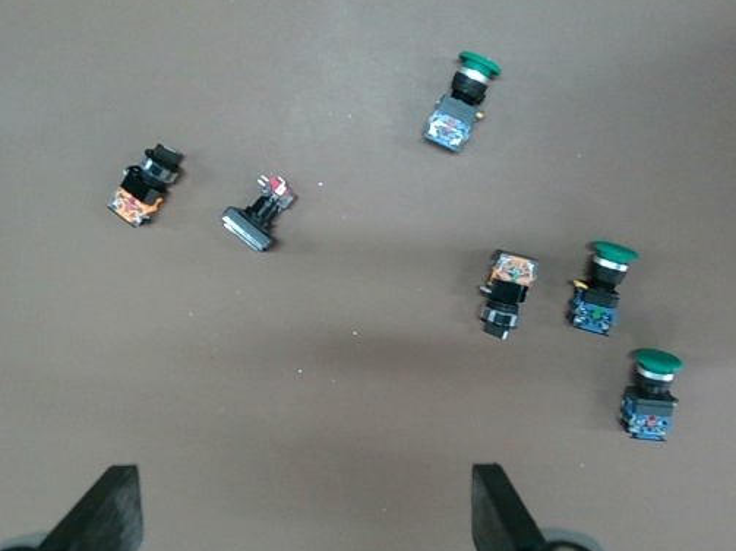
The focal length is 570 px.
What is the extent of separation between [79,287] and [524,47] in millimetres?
480

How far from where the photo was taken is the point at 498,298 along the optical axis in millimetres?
512

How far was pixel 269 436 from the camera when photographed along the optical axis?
22.71 inches

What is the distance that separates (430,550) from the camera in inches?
23.20

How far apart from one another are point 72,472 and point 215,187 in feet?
1.17

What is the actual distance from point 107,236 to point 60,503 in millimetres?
311

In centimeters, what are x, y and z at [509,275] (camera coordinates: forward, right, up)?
(50.7, 12.5, 0.0)

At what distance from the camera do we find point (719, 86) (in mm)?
492

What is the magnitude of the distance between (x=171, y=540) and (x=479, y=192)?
0.49 m

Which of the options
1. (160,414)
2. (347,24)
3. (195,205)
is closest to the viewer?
(347,24)

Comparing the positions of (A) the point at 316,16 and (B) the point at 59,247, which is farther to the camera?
(B) the point at 59,247

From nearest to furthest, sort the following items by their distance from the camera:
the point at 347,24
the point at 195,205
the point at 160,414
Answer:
the point at 347,24
the point at 195,205
the point at 160,414

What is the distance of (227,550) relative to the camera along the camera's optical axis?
605mm

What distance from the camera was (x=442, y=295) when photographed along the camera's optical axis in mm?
539

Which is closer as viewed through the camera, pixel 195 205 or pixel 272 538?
pixel 195 205

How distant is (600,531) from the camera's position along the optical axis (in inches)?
22.57

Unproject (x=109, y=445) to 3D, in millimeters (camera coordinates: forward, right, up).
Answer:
(591, -277, -182)

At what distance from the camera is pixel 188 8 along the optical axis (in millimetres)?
503

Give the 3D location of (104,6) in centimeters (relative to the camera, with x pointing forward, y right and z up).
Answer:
(50.7, -24.2, 24.7)

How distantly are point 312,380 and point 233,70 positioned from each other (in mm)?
304

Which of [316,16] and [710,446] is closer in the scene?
[316,16]

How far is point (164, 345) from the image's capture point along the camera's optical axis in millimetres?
565

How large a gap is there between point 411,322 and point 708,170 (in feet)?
0.96
